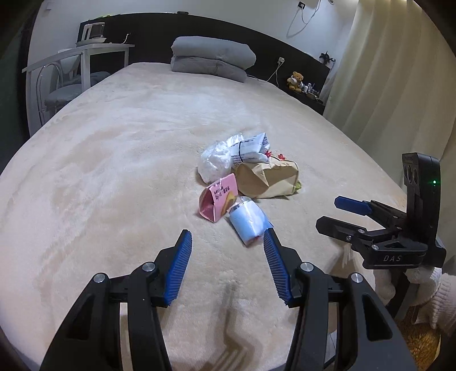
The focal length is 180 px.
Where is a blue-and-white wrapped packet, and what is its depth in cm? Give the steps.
Location: (248, 221)
Opposite edges: (235, 202), (260, 236)
Span in pixels = √((260 - 235)² + (236 - 202)²) = 42 px
Actual span ≈ 4.9 cm
Depth = focal length × actual span / span in pixels = 180 × 4.9 / 42 = 21.0 cm
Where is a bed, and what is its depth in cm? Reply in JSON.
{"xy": [114, 160], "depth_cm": 22.7}
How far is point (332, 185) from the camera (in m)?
0.361
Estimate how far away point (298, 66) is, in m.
1.656
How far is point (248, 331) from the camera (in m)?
0.136
